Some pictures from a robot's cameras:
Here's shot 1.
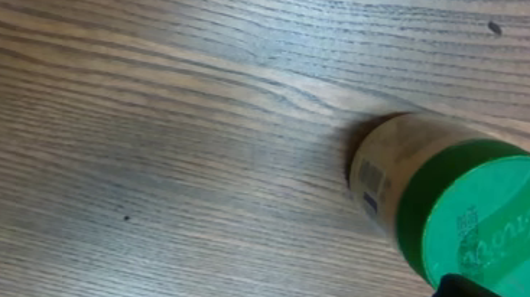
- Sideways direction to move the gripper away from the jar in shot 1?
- Left
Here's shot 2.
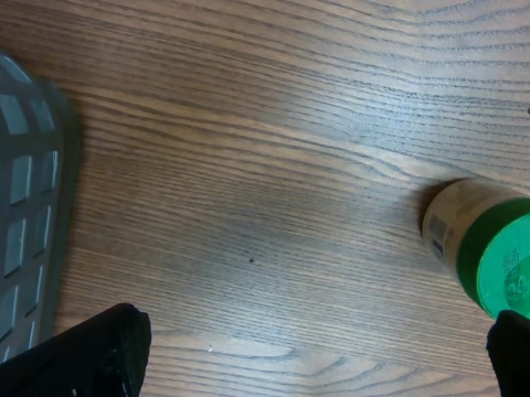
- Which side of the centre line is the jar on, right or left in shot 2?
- Right
